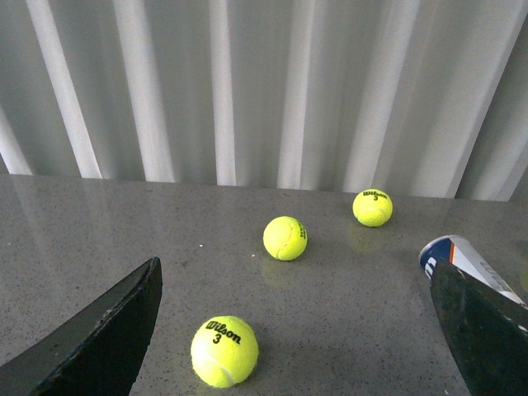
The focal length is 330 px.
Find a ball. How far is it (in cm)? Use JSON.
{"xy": [224, 346], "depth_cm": 31.3}
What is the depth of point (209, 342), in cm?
31.6
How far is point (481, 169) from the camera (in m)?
0.70
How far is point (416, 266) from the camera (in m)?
0.52
